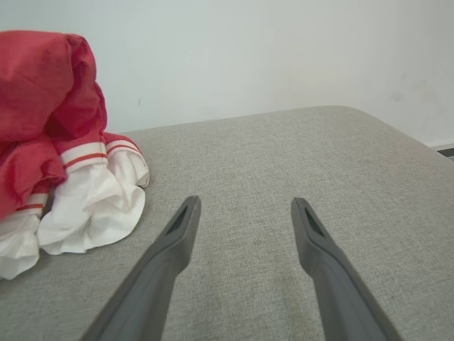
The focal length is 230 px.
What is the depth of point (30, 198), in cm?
17.0
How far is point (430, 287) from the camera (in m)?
0.153
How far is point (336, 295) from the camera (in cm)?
6.5
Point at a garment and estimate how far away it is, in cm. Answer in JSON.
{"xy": [4, 94], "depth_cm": 13.8}
